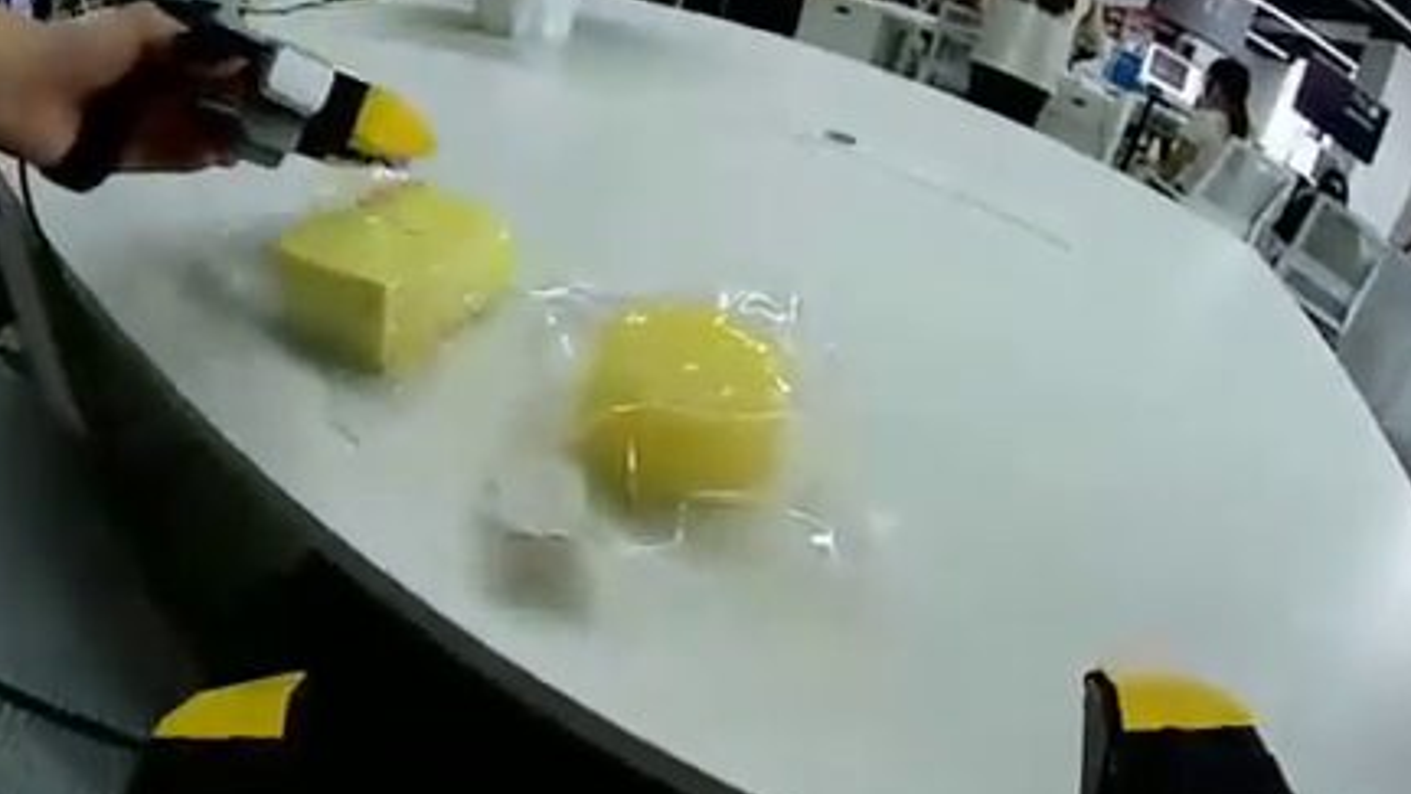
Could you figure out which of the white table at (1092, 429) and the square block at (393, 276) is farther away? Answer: white table
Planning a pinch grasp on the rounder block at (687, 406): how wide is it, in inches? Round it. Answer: 3
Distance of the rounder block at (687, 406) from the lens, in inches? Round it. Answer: 9
